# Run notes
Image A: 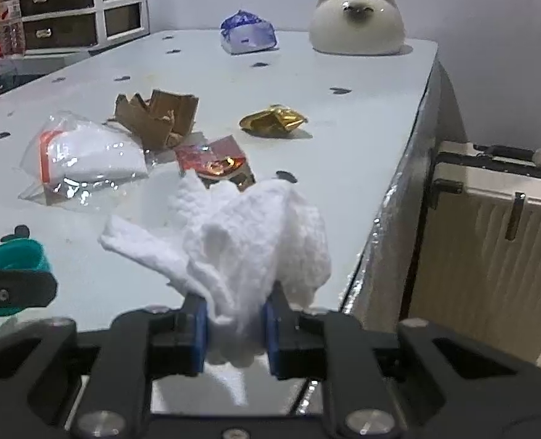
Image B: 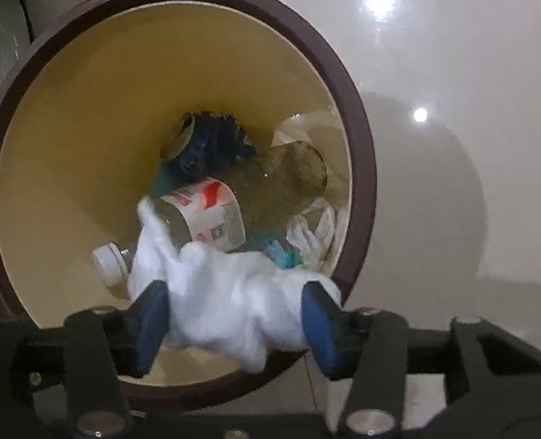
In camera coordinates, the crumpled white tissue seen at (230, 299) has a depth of fourteen centimetres.
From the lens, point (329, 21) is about forty-nine centimetres away.
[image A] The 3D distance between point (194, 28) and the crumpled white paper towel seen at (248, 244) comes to one hundred nine centimetres.
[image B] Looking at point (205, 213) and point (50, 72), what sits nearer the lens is point (50, 72).
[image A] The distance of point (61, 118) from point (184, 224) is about thirty-three centimetres.
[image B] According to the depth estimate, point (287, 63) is twenty-seven centimetres from the camera.
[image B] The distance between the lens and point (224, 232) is thirty-eight centimetres.
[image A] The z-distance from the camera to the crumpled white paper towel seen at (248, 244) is thirteen centimetres.
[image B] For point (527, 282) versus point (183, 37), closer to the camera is point (183, 37).
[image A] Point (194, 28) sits one hundred nine centimetres from the camera.
